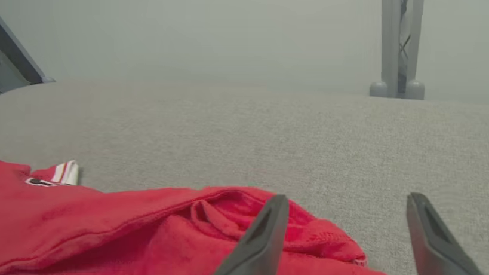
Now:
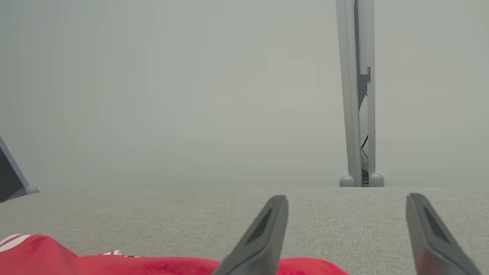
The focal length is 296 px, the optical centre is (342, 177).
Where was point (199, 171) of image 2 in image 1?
[210, 66]
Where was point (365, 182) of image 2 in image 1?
[402, 90]
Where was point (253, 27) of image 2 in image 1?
out of view
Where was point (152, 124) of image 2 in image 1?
[151, 5]
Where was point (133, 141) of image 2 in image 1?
[135, 26]
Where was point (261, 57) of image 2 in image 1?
out of view
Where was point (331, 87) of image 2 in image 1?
out of view
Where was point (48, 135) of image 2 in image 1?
[48, 18]
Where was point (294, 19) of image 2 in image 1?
out of view
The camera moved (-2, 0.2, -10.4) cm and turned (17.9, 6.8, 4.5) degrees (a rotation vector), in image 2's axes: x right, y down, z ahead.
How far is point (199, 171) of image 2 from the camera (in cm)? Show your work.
In image 1: (210, 66)
Lens distortion: small
With the camera's turn undone = (210, 66) rotated by (-17.9, -6.8, -4.5) degrees = (170, 171)
Shift in x = 170 - 199 = -29 px
Pixels from centre = 170 - 342 = -172 px
Depth = (focal length · move right - pixels from centre · move ahead) / shift = (296 · (-2) - (-172) · (-10.4)) / (-29) = (-592 - 1788.8) / (-29) = -2380.8 / (-29) = 82.1 cm
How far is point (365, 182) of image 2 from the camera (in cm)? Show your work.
In image 1: (402, 90)
Lens distortion: small
With the camera's turn undone = (402, 90) rotated by (-17.9, -6.8, -4.5) degrees = (361, 183)
Shift in x = 361 - 365 = -4 px, too small to triangulate
Depth ≈ 80.1 cm
